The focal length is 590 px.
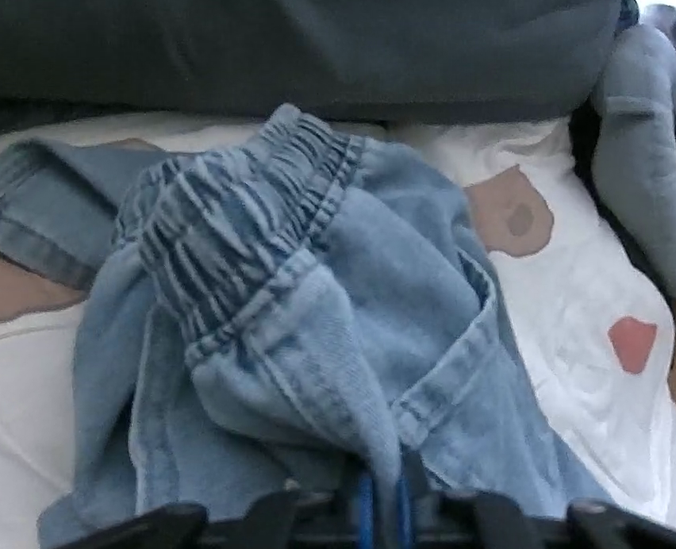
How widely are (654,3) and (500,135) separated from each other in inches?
13.66

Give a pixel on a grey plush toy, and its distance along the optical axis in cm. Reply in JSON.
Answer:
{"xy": [655, 164], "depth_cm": 50.7}

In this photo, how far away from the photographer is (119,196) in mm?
300

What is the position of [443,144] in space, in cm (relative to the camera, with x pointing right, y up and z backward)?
(9.1, 11.4, -49.3)

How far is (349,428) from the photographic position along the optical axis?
124 millimetres

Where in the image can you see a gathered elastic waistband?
(251, 212)

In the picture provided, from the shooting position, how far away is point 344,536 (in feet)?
0.29

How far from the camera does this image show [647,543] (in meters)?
0.07

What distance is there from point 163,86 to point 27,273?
150 mm

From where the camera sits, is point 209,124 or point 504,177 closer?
point 209,124

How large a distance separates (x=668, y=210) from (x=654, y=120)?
0.309 ft

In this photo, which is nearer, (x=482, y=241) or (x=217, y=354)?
(x=217, y=354)

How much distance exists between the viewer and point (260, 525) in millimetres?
85

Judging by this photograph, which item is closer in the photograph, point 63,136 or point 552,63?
point 63,136

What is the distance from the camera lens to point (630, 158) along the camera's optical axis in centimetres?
52.1

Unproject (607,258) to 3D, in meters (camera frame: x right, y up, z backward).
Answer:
(0.257, 0.018, -0.514)

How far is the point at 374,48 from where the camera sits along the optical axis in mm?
394

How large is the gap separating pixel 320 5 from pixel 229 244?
0.888ft

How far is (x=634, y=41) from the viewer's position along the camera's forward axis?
53.7 centimetres
